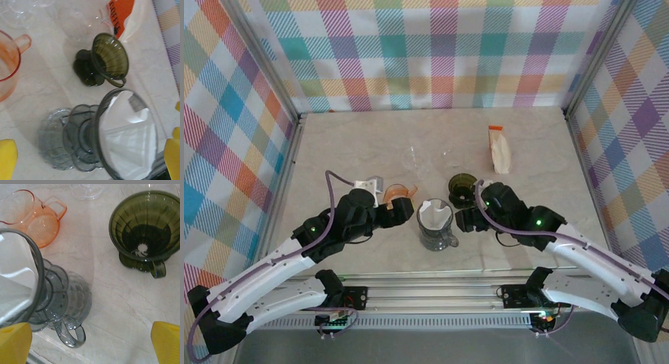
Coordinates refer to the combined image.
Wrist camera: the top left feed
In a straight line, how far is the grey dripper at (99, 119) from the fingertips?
Around 6.7 centimeters

